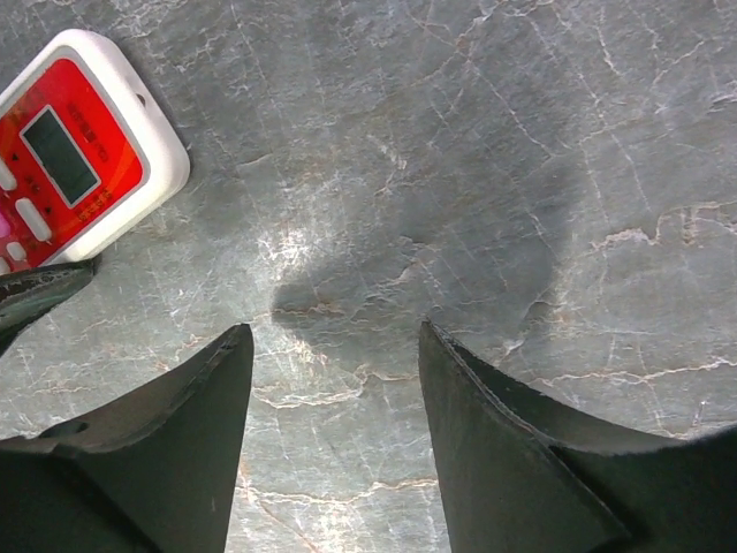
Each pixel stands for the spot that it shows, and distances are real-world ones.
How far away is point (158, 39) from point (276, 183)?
5.6 centimetres

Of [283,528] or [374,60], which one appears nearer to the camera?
[374,60]

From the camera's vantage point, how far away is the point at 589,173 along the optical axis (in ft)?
0.440

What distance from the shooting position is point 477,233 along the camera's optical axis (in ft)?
0.472

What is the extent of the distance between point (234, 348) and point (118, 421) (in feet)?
0.150

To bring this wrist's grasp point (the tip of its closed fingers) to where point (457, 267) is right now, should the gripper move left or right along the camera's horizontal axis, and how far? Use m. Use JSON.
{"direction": "right", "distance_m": 0.036}

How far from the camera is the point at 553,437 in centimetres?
6.8

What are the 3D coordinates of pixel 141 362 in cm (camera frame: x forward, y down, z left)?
(17.9, 3.2, 8.4)

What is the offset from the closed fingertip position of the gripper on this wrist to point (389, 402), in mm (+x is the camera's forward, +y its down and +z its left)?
(14, 24, -17)

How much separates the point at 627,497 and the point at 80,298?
18.4cm

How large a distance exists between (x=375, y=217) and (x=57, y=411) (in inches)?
6.10

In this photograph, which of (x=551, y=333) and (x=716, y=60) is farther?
(x=551, y=333)

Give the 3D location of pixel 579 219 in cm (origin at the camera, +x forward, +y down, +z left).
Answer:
(13.8, -1.5, -5.7)

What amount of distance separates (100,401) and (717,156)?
216 millimetres

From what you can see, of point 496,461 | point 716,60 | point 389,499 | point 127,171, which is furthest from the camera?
point 389,499

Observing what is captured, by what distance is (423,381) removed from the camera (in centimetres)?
14.6

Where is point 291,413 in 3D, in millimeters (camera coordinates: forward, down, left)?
(172, 48, 27)

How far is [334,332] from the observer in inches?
6.32

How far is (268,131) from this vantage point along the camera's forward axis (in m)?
0.147

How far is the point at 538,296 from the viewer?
145 mm

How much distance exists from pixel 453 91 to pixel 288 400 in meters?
0.111

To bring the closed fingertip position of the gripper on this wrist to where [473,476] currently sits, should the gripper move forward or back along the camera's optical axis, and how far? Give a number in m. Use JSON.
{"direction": "back", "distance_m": 0.058}

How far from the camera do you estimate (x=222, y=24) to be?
142 millimetres

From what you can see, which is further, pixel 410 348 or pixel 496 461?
pixel 410 348

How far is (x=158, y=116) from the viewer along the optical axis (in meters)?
0.145

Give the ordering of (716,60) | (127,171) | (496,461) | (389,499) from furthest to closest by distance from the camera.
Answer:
1. (389,499)
2. (127,171)
3. (716,60)
4. (496,461)

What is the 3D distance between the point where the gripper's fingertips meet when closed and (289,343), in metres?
0.023
